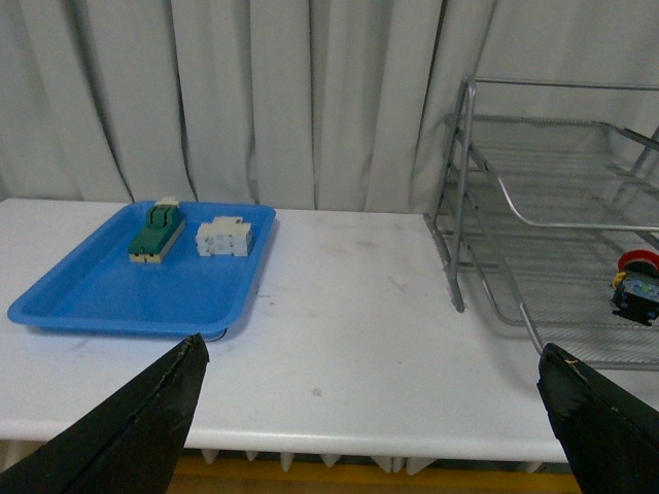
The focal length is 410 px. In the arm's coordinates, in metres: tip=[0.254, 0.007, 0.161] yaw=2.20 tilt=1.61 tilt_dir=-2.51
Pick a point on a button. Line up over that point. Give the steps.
Button: at (637, 283)
Where the gripper would land: below the image
Gap right in the image ~ 0.284 m
Gap up in the image ~ 0.240 m
Image right, in the arm's axes = (cos(yaw), sin(yaw)) = (cos(2.20), sin(2.20)) = (-0.589, 0.808)
Image up, in the arm's axes = (-sin(yaw), cos(yaw)) = (-0.808, -0.589)
Move = gap right * image right + gap up * image up = 0.284 * (-0.589, 0.808) + 0.240 * (-0.808, -0.589) = (-0.361, 0.088) m
Target = tip + move = (0.254, 0.007) + (-0.361, 0.088) = (-0.107, 0.095) m
Length of the move = sqrt((-0.361)**2 + 0.088**2) = 0.372 m
Lined up to begin with (within 0.02 m)? 0.372 >= 0.02, so no
